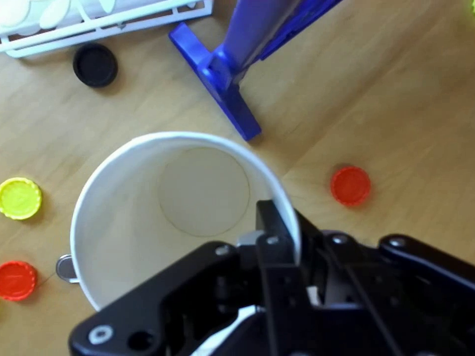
Query: Suppose the frame were flipped horizontally; would the yellow disc @ x=19, y=198 then be leftward of the black disc @ x=95, y=66?
Result: No
Query: Which direction, right or left, must x grow across the image so that the lone red disc @ x=351, y=186 gets a larger x than the yellow disc @ x=19, y=198?
Result: Right
Query: Which direction, as seen by the camera, would carry the black disc @ x=95, y=66 away from the lone red disc @ x=351, y=186 rather than toward it: right or left?
Result: Left
Query: If fog creeps into the image from the top edge, which of the black disc @ x=95, y=66 or the yellow disc @ x=19, y=198 is swallowed first?
Result: The black disc
